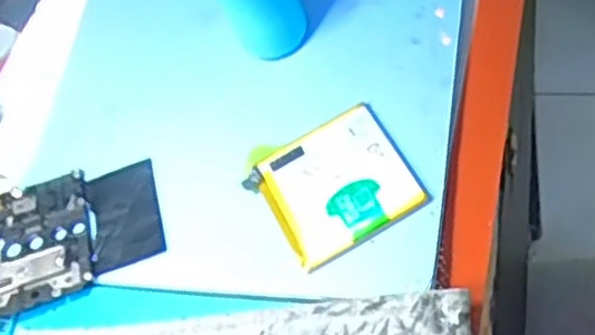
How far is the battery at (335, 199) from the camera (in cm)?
33.9
